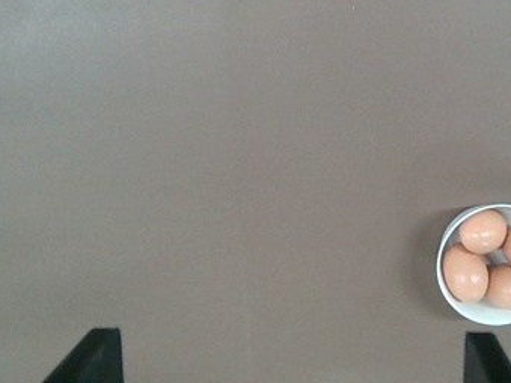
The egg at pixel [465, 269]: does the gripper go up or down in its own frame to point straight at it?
Go down.

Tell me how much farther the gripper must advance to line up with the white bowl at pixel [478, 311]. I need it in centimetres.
Roughly 37.5cm ahead of the tips.

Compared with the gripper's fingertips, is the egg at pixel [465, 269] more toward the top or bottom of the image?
The egg at pixel [465, 269] is nearer the top of the image than the gripper's fingertips.

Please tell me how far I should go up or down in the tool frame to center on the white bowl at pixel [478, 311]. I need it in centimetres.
Shift 15.6cm down.

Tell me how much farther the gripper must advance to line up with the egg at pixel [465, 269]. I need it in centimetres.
Roughly 37.0cm ahead of the tips.

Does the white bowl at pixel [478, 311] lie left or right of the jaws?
Hmm, right.

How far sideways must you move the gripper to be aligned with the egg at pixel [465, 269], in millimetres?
It's 134mm right.

